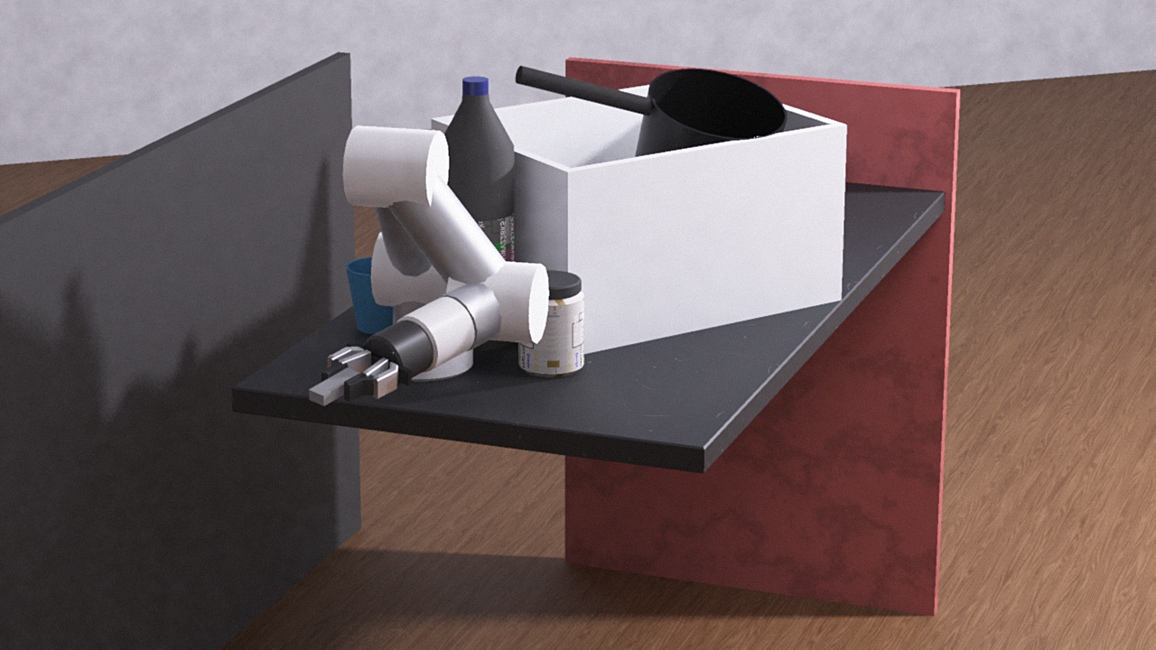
(1) What's the distance between the jar at pixel (x=558, y=330) and the block at pixel (x=330, y=387)?
a) 0.36 meters
b) 0.08 meters
c) 0.17 meters
Solution: a
(2) If I'm looking through this camera, how far away is the spot at pixel (x=466, y=619)?
a) 15.17 meters
b) 4.19 meters
c) 28.86 meters
d) 7.97 meters
Solution: b
(3) Give me the depth of the jar at pixel (x=558, y=330).
a) 4.80 meters
b) 3.23 meters
Solution: b
(4) Give the 3D distance separating the spot at pixel (x=368, y=231) and the spot at pixel (x=466, y=619).
a) 1.43 meters
b) 0.70 meters
c) 2.05 meters
d) 1.00 meters
Solution: c
(5) Judging by depth only, is the block at pixel (x=330, y=387) nearer to the viewer than the spot at pixel (x=610, y=139)?
a) Yes
b) No
Solution: a
(6) how far behind the spot at pixel (x=1006, y=585), depth-wise, is the spot at pixel (x=368, y=231)?
a) 1.18 meters
b) 1.80 meters
c) 4.24 meters
d) 2.76 meters
Solution: b
(7) Please tell me the depth of the spot at pixel (x=449, y=280) as seen from the camera.
a) 18.16 meters
b) 5.61 meters
c) 10.10 meters
d) 3.12 meters
Solution: d
(8) Let me know whether the spot at pixel (x=340, y=305) is farther from the camera than 2 meters.
a) Yes
b) No
Solution: a
